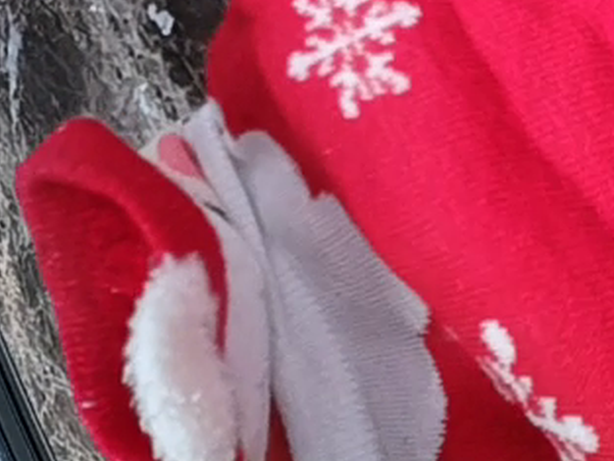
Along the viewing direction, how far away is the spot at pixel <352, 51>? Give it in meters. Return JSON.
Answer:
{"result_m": 0.07}
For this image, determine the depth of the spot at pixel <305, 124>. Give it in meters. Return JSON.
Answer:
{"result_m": 0.07}
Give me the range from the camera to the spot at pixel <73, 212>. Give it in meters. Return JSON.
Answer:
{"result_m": 0.08}
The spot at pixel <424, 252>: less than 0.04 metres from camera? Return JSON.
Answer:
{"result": false}
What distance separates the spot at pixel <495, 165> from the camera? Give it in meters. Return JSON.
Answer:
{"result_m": 0.06}
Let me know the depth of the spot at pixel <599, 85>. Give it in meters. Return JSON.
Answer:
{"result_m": 0.06}
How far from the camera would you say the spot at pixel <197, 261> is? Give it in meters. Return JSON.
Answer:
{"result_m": 0.07}
